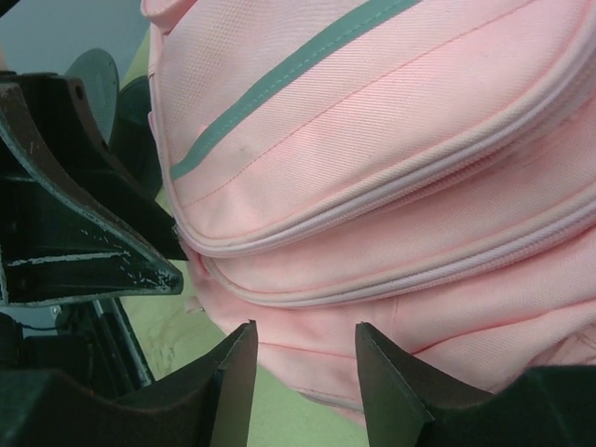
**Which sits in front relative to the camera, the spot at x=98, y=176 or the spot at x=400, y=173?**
spot at x=400, y=173

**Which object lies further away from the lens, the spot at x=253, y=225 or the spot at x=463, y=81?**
spot at x=253, y=225

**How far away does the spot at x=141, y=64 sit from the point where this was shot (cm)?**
53.0

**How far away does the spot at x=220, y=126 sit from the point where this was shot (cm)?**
19.0

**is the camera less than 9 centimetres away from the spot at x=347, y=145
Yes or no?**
no

